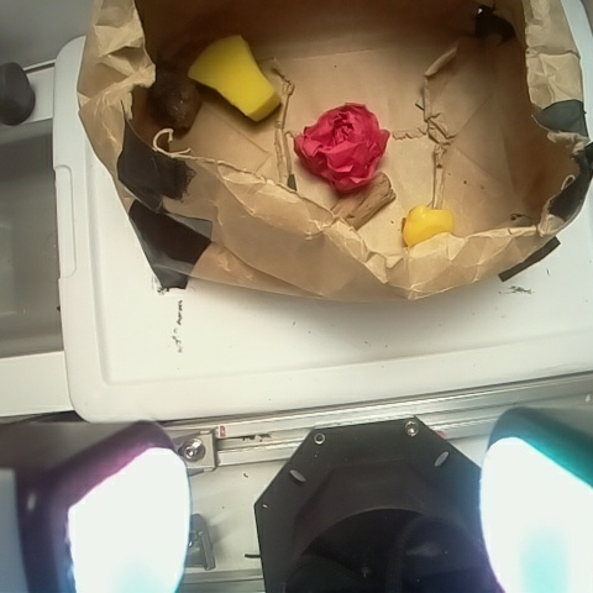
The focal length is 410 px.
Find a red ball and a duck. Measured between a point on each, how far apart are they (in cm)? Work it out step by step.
Red ball: pixel (344, 145), depth ~ 24.7 cm
Duck: pixel (425, 224), depth ~ 26.3 cm
Gap in the image plane ~ 7.0 cm
Depth gap = 26.3 - 24.7 = 1.6 cm
Total distance = sqrt(gap in the image plane**2 + depth gap**2) = sqrt(7.0**2 + 1.6**2) = 7.2 cm
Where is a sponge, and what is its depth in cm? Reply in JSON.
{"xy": [232, 75], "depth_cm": 26.3}
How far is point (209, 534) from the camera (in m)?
0.271
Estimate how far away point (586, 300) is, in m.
0.286
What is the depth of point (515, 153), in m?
0.280
